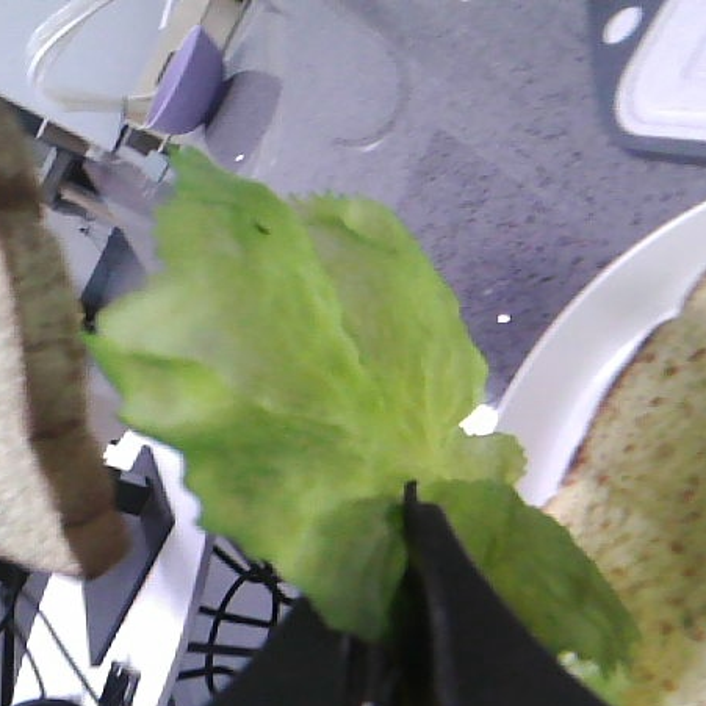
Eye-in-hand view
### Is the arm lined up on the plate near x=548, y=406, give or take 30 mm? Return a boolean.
False

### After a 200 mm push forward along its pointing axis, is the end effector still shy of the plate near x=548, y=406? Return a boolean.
False

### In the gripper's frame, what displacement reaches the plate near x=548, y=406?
Right: 50 mm, down: 30 mm and forward: 127 mm

